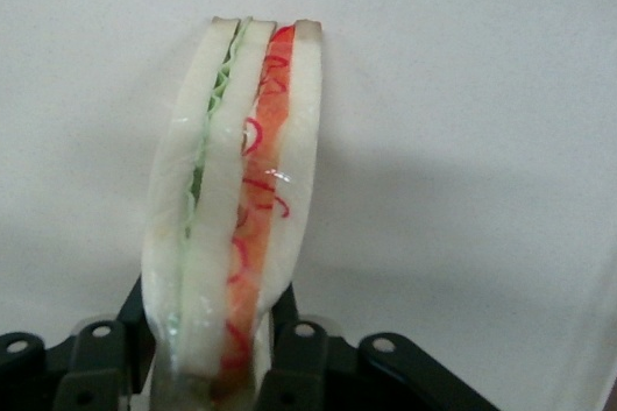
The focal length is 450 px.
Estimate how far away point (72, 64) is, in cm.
19.7
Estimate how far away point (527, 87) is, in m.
0.20
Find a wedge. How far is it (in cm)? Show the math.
Location: (231, 213)
Opposite edges: (148, 211), (305, 229)
Apparent size = sqrt((305 - 148)^2 + (229 - 211)^2) = 158 px
True size: about 4.6 cm
Distance = focal length * true size / apparent size = 450 * 4.6 / 158 = 13.1 cm
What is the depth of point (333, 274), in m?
0.21
